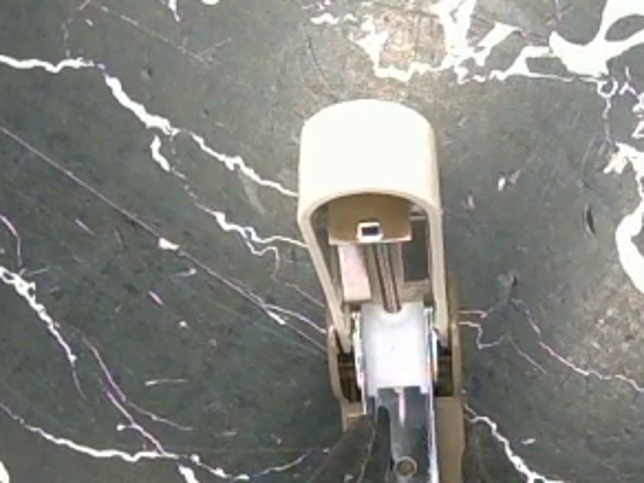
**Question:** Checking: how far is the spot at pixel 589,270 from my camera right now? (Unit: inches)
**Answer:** Roughly 7.5 in from the viewpoint.

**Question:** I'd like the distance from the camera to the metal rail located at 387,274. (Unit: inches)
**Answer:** About 5.4 in.

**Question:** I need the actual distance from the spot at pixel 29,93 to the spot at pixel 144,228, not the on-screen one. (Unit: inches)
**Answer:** Approximately 1.5 in.

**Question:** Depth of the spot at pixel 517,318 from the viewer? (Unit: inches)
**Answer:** Maybe 7.7 in.

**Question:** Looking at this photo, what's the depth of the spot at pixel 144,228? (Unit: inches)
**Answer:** I'd estimate 8.0 in.

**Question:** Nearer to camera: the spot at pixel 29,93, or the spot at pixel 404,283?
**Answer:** Closer: the spot at pixel 404,283

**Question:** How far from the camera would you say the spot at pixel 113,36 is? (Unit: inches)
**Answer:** 7.9 in or so.

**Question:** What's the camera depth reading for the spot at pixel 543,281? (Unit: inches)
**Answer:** Maybe 7.6 in.

